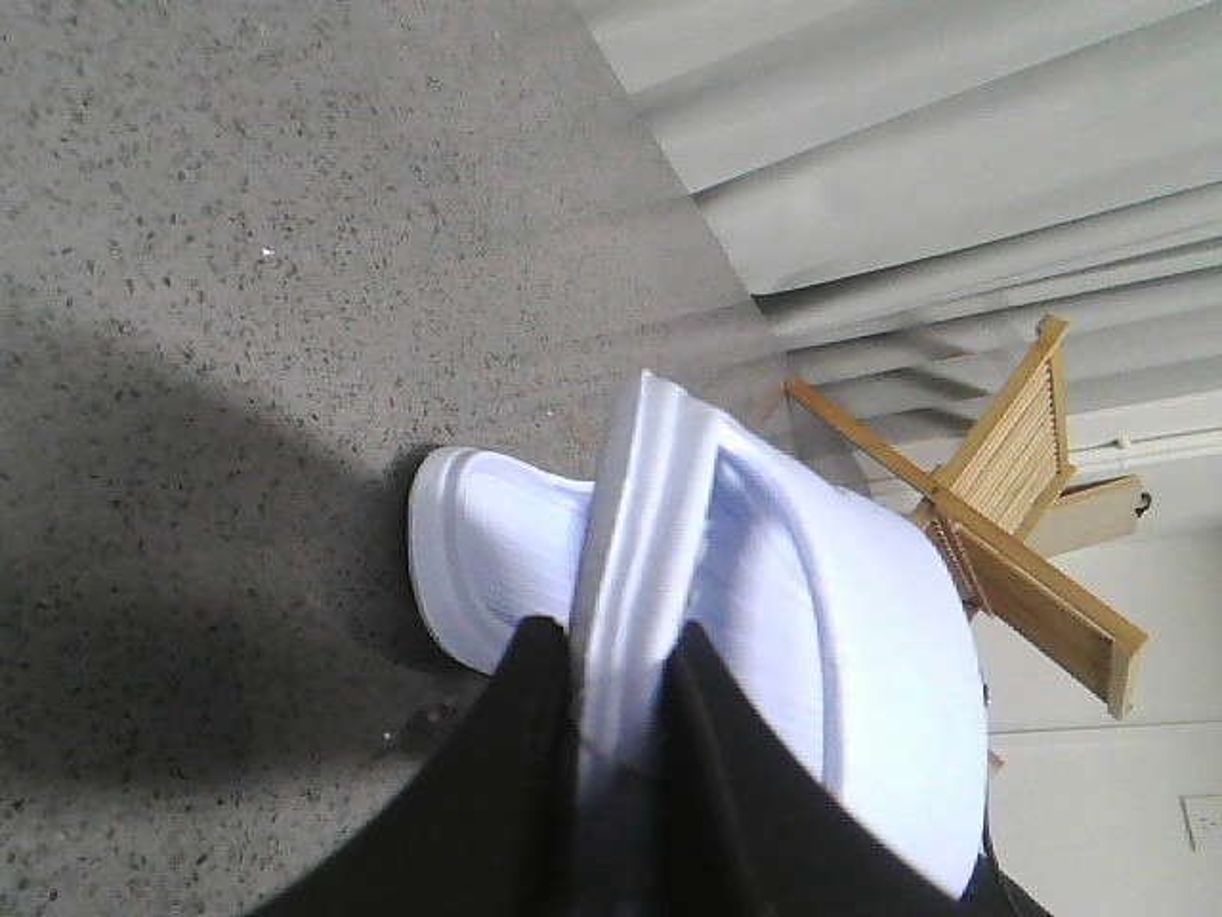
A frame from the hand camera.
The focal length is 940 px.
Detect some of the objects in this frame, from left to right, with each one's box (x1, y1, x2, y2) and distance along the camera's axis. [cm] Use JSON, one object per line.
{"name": "white rounded object", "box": [409, 373, 987, 896], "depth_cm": 13.9}
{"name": "wooden frame", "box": [787, 317, 1148, 718], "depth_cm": 87.1}
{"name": "wooden frame", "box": [934, 315, 1073, 539], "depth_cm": 104.0}

